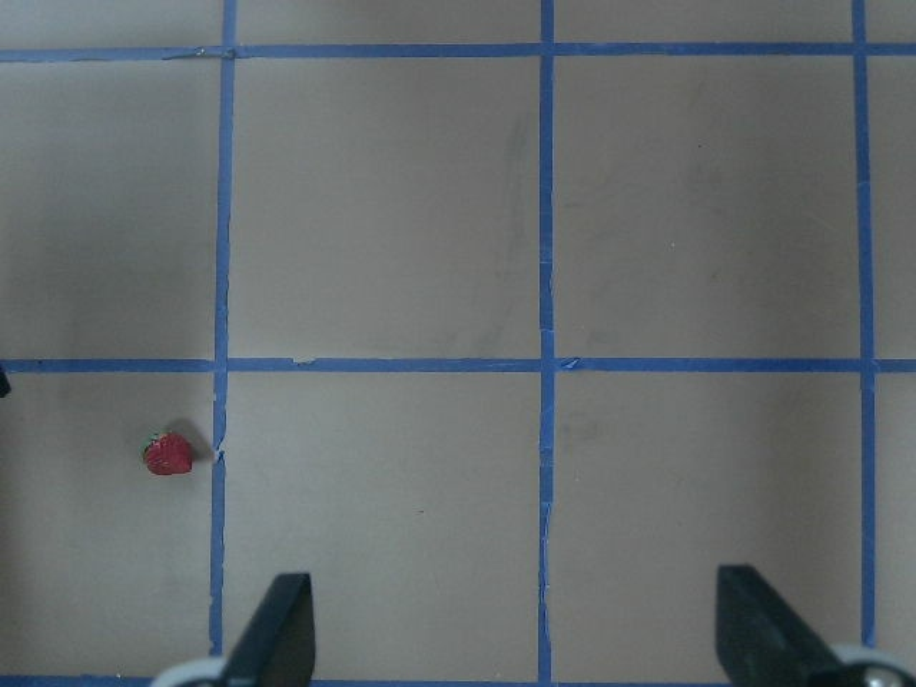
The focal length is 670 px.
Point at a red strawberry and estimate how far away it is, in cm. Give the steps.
Location: (166, 454)
Endpoints: (168, 432), (168, 474)
Size in pixels = 474 - 432 = 42 px
Physical size ≈ 3.0 cm
Depth = focal length × physical size / size in pixels = 670 × 3.0 / 42 = 47.9 cm
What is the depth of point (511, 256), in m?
0.496
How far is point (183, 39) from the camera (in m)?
0.503
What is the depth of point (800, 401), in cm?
49.1
